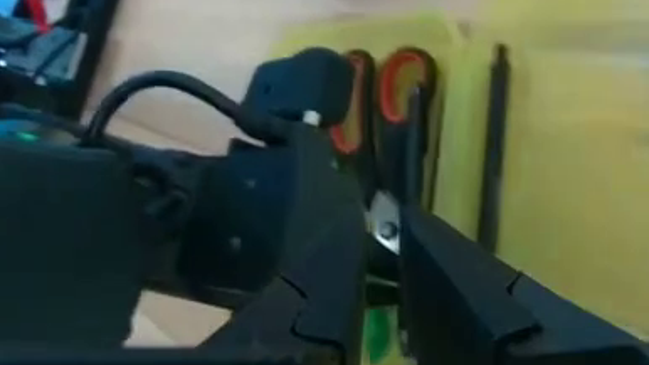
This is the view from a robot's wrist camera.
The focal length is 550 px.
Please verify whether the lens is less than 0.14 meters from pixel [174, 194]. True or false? False.
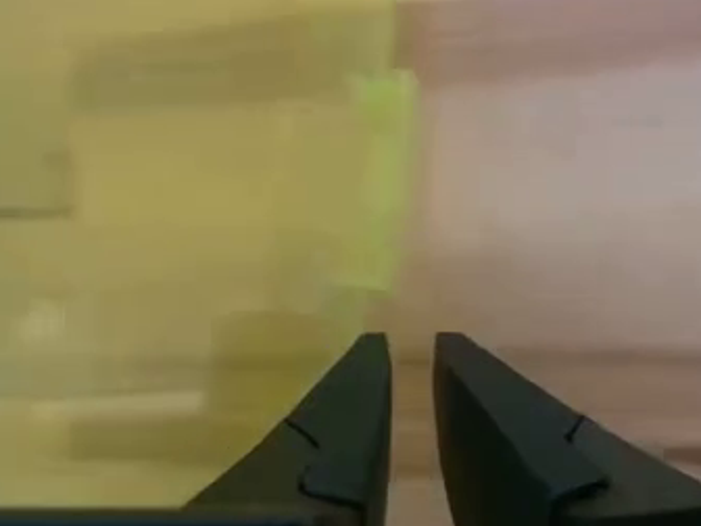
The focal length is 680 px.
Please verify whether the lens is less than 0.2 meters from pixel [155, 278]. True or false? True.
